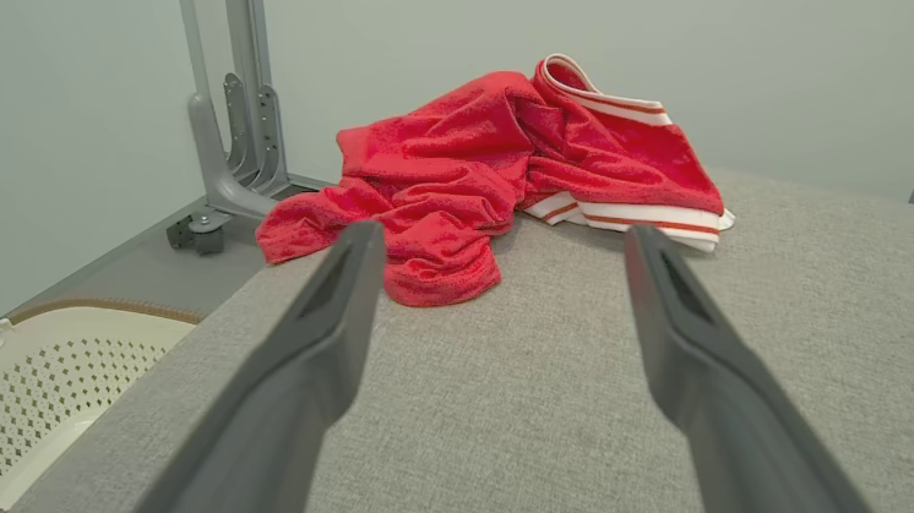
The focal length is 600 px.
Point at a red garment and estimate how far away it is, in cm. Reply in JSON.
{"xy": [549, 147], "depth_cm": 40.2}
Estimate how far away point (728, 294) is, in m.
0.339
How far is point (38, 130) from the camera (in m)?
0.699
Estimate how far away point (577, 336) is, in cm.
30.8
